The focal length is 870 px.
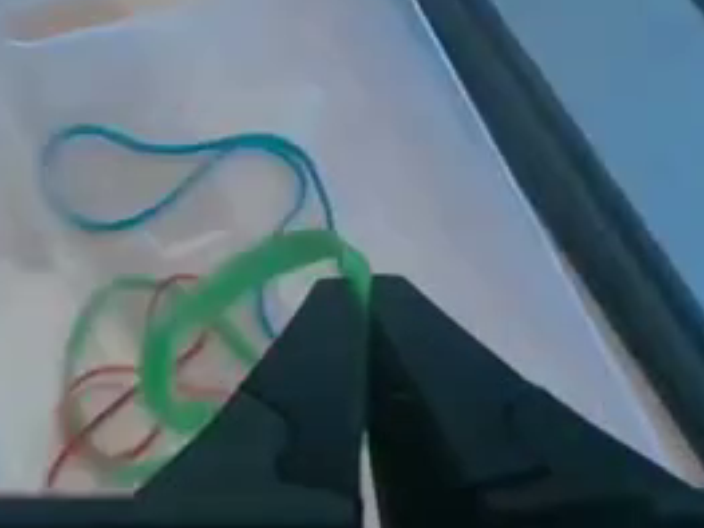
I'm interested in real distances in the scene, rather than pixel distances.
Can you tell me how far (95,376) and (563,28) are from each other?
3.850 ft

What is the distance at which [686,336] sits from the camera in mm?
305

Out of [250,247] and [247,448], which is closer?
[247,448]

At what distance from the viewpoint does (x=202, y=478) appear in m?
0.062

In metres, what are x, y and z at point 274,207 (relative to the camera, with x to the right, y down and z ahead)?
(-0.026, -0.018, 0.278)

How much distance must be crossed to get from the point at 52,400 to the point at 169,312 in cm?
4.2

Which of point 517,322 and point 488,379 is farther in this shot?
point 517,322

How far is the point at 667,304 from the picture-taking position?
30.6cm

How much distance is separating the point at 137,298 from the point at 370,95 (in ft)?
0.368

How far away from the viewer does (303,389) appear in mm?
79

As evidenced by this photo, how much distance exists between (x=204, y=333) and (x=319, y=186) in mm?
64

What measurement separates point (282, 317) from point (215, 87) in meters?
0.083

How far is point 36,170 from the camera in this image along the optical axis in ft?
0.837

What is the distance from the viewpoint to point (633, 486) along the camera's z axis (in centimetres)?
6.6

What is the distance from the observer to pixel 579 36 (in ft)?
4.254

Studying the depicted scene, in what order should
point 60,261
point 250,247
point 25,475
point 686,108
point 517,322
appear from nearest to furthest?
point 25,475 → point 60,261 → point 250,247 → point 517,322 → point 686,108

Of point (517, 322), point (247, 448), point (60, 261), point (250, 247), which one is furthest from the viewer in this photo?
point (517, 322)

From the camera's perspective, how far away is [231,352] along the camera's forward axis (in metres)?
0.255

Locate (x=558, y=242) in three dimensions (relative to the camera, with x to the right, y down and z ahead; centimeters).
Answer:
(7.0, -0.8, 31.1)

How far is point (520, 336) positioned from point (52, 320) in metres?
0.148

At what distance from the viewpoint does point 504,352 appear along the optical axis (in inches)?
11.31

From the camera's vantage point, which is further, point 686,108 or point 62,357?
point 686,108

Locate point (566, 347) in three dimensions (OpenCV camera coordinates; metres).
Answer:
(0.069, 0.026, 0.296)
